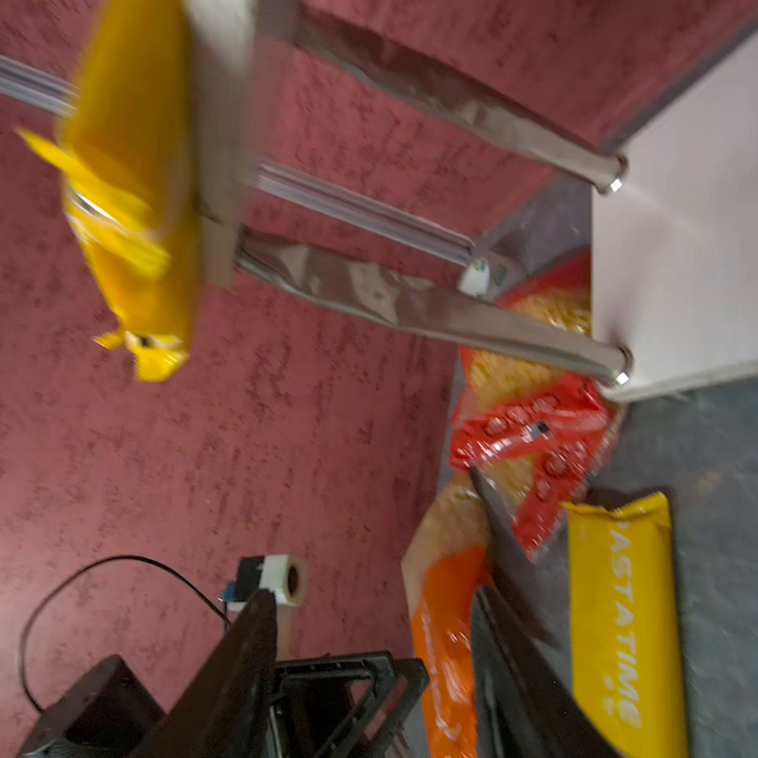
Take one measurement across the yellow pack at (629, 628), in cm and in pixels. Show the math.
Actual span ≈ 8.2 cm
Edge pixels: (571, 633), (677, 625)
Span in pixels = √((677 − 571)² + (633 − 625)²) = 106 px
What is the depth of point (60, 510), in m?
0.560
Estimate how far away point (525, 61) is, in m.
0.446
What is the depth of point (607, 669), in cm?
30.5
